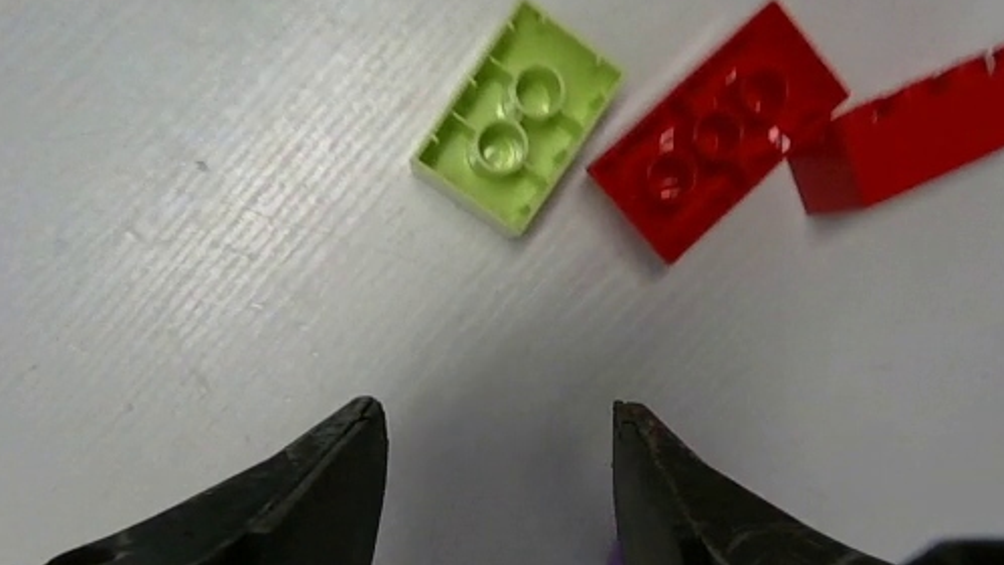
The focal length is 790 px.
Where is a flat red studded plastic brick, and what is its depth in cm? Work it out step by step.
Position in the image: (720, 132)
Opposite edges: (627, 218), (812, 47)
Span in pixels = √((812 - 627)² + (218 - 47)²) = 252 px
True span ≈ 6.4 cm
Distance from the camera = focal length × true span / span in pixels = 790 × 6.4 / 252 = 20.1 cm
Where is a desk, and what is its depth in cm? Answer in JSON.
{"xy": [140, 202], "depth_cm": 19.9}
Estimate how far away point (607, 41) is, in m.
0.211
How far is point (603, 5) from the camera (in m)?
0.210
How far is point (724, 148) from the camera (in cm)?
19.8
